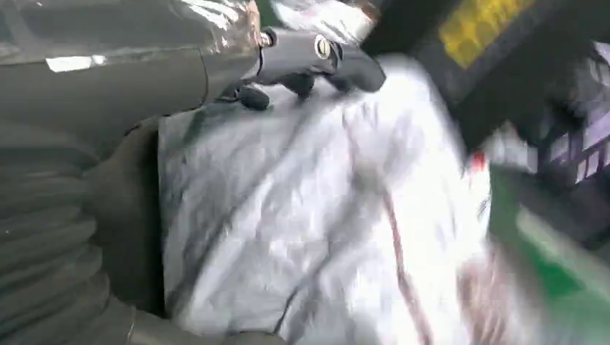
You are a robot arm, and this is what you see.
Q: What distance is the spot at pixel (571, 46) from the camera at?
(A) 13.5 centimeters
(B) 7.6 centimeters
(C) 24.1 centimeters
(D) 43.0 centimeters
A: (C) 24.1 centimeters
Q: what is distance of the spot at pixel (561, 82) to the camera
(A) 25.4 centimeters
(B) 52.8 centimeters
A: (A) 25.4 centimeters
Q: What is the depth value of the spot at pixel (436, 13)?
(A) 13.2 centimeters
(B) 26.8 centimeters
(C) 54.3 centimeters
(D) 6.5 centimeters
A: (B) 26.8 centimeters
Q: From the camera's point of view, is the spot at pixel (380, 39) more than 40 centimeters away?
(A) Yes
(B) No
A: (B) No
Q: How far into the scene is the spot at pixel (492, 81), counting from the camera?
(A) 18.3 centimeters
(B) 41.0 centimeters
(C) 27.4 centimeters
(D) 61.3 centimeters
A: (C) 27.4 centimeters
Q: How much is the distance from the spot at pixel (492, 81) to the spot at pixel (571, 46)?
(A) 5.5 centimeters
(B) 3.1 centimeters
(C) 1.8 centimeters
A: (A) 5.5 centimeters
